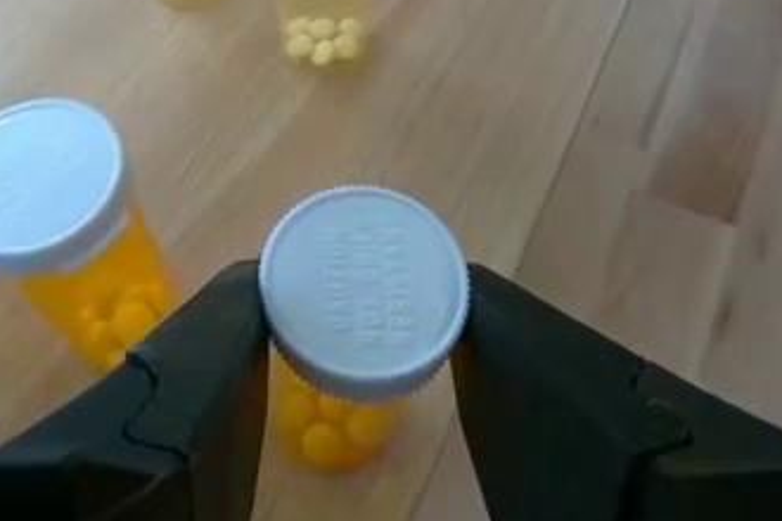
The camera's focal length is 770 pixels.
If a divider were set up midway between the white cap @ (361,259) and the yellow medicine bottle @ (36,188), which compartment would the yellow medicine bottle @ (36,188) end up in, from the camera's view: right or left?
left

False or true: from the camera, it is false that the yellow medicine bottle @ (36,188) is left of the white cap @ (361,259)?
false

